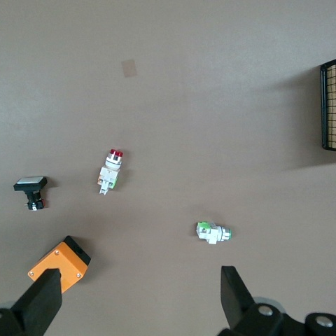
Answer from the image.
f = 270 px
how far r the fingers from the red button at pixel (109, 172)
About 13.4 in
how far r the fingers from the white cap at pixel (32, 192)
About 15.9 in
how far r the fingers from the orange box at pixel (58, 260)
About 14.7 in
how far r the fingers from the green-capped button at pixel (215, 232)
About 14.3 in
